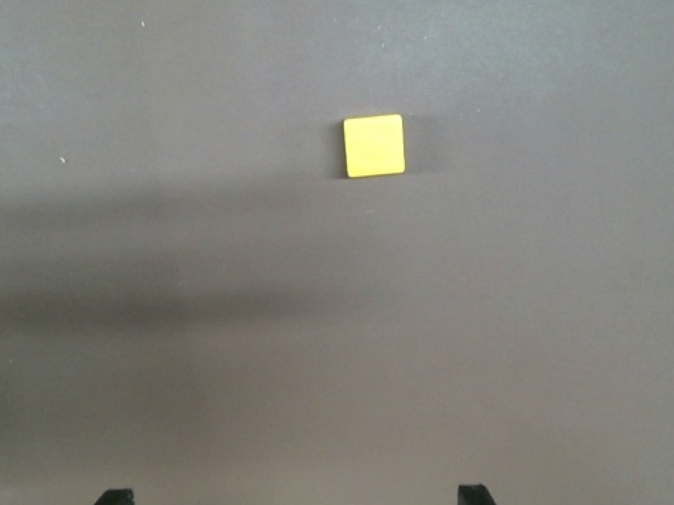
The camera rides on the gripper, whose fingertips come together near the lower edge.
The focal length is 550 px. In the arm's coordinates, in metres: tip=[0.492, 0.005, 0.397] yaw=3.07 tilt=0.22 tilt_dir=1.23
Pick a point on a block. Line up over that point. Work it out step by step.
Block: pixel (373, 146)
Where the gripper would land: (341, 227)
Gap right in the image ≈ 0.029 m
Gap up in the image ≈ 0.080 m
Image right, in the arm's axes = (cos(yaw), sin(yaw)) = (cos(3.07), sin(3.07)) = (-0.997, 0.072)
Image up, in the arm's axes = (-sin(yaw), cos(yaw)) = (-0.072, -0.997)
Move = gap right × image right + gap up × image up = 0.029 × (-0.997, 0.072) + 0.080 × (-0.072, -0.997) = (-0.035, -0.078) m
New position = tip + move = (0.492, 0.005) + (-0.035, -0.078) = (0.457, -0.073) m
Length of the move = √((-0.035)² + (-0.078)²) = 0.085 m
Lined up to begin with (within 0.02 m)? 0.085 ≥ 0.02, so no
